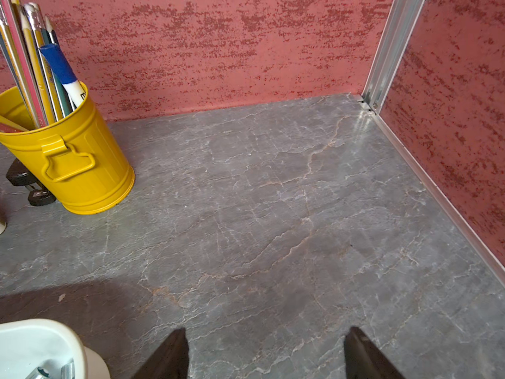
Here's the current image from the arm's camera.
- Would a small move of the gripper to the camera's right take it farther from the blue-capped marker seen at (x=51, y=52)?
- Yes.
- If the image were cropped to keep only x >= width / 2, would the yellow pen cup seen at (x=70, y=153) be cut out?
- Yes.
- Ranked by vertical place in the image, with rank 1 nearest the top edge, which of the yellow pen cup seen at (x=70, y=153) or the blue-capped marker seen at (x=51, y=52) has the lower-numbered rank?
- The blue-capped marker.
